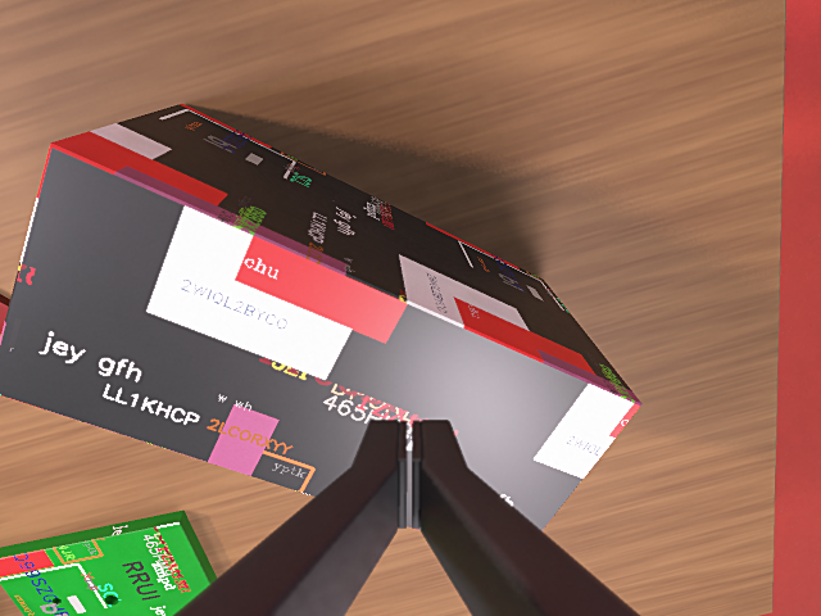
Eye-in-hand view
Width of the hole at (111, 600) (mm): 9
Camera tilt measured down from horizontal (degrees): 65
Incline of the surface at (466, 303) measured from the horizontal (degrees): 90
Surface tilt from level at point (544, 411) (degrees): 0
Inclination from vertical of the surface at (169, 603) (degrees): 90
